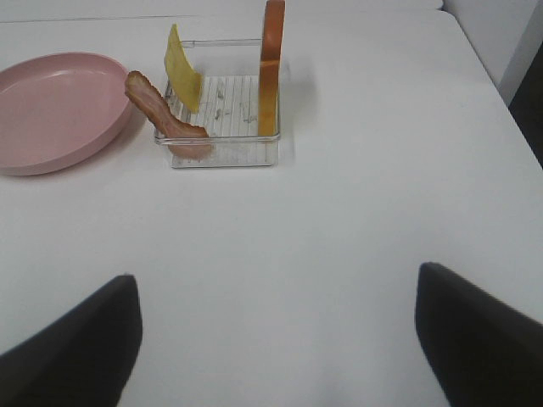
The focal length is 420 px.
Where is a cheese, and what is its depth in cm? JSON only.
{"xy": [182, 71], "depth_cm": 52.7}
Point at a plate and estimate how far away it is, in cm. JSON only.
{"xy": [55, 111], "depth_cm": 53.8}
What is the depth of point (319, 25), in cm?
66.3
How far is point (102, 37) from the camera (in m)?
0.659
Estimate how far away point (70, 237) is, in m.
0.422
